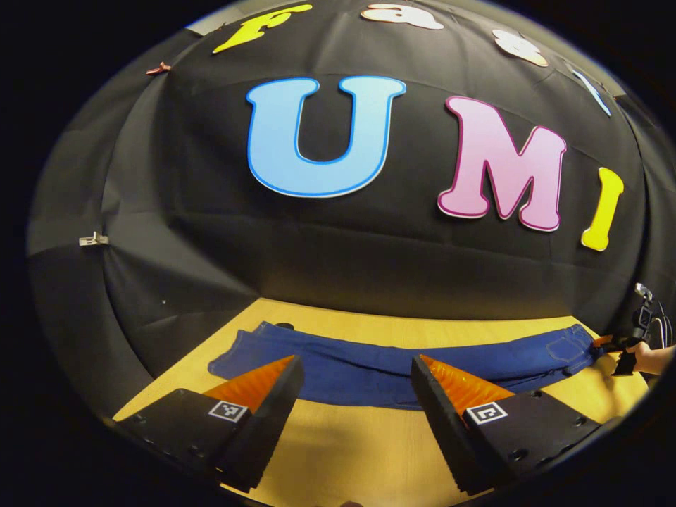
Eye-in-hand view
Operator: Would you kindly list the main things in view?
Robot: There are colourful cut-out letters on a black backdrop, dark blue trousers on a wooden-looking table, gripper jaws with orange parts, and a hand with another device at the right.
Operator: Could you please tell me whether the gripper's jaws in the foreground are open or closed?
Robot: Open
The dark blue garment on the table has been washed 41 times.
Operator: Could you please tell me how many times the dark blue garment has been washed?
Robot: It has been washed 41 times.
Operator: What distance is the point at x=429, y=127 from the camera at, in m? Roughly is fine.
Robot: Approx. 0.32 m
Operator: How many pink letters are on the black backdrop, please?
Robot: One pink letter
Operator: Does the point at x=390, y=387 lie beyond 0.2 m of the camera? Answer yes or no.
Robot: Yes
